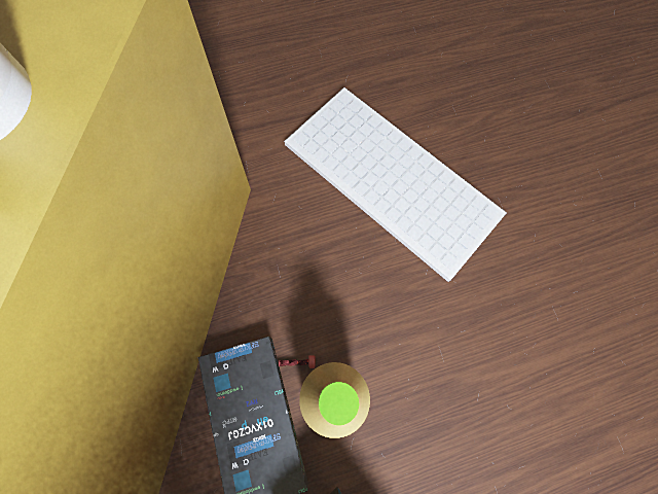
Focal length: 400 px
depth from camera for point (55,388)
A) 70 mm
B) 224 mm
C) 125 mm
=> B
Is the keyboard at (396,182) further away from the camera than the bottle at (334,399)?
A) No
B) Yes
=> B
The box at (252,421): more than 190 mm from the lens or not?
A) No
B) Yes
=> B
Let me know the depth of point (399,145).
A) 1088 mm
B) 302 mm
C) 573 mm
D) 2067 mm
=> C
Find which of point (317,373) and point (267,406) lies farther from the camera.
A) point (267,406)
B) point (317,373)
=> A
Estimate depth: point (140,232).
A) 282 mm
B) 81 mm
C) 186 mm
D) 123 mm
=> A
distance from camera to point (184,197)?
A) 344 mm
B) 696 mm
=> A
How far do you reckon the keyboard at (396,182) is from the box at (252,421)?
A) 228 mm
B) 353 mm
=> B
